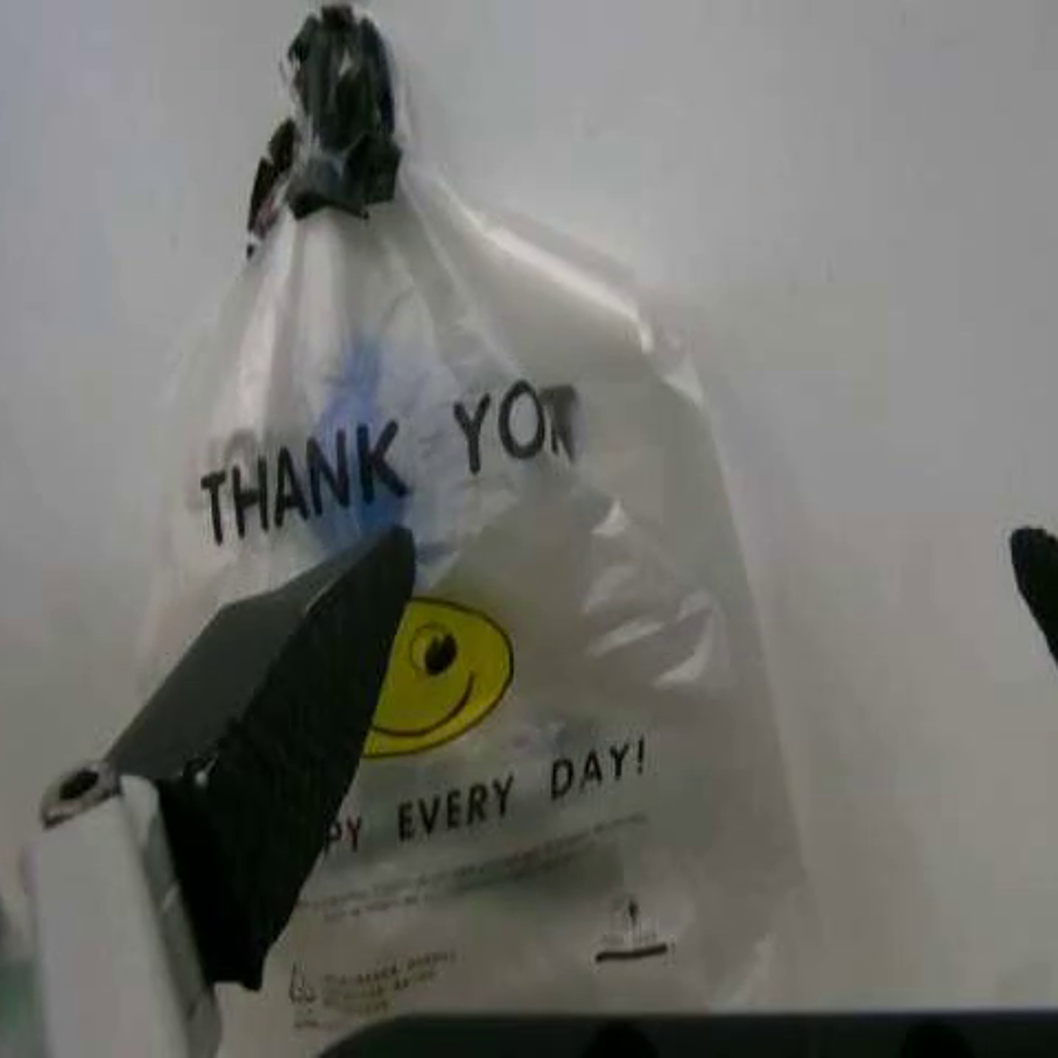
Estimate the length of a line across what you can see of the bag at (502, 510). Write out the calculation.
Real size ≈ 31.7 cm
Opposite edges: (157, 575), (718, 470)
Size in the image = √((718 − 157)² + (575 − 470)²) = 571 px
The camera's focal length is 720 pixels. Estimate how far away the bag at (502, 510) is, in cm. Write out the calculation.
Depth = focal length × real size / size in the image = 720 × 31.7 / 571 = 40.0 cm
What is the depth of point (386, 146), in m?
0.37
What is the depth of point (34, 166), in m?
0.41
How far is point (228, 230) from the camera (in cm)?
40.6
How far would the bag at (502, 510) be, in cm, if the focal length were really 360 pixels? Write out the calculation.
Depth = focal length × real size / size in the image = 360 × 31.7 / 571 = 20.0 cm
